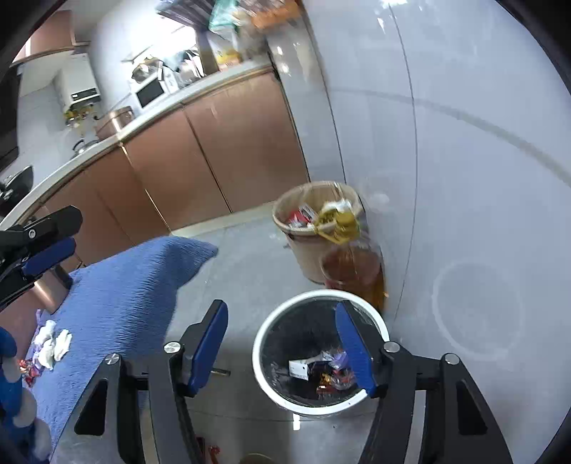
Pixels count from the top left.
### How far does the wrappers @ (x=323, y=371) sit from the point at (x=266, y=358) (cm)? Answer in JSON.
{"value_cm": 15.7}

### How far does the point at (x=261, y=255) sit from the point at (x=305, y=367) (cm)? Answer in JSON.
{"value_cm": 63.6}

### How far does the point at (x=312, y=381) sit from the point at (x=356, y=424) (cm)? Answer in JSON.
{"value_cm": 19.7}

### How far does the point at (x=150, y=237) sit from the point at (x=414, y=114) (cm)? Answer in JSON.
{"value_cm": 127.6}

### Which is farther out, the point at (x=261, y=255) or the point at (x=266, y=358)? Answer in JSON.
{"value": "point at (x=261, y=255)"}

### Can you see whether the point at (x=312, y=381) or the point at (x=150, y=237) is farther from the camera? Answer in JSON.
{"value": "point at (x=150, y=237)"}

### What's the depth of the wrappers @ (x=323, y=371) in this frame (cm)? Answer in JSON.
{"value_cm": 44.4}

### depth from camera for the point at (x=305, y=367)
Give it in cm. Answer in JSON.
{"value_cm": 41.1}

